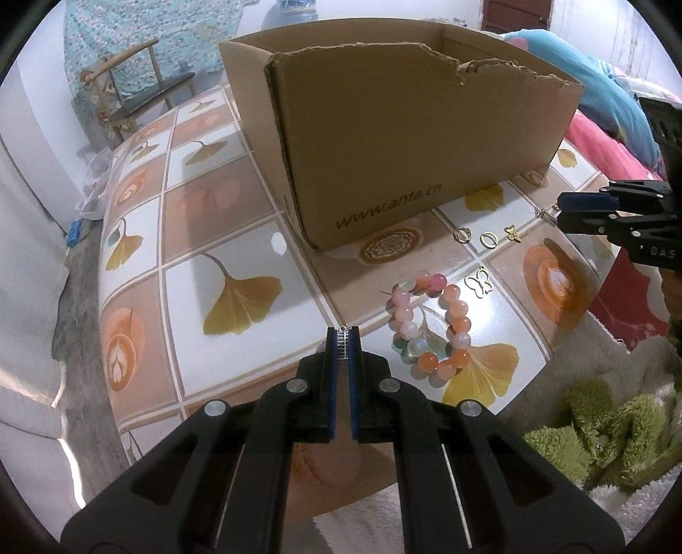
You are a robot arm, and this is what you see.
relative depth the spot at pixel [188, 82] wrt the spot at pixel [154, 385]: 26.7 inches
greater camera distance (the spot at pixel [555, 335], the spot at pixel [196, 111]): the spot at pixel [196, 111]
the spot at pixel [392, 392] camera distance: 3.0 inches
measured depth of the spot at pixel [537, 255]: 5.9 inches
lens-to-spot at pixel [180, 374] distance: 4.6 inches
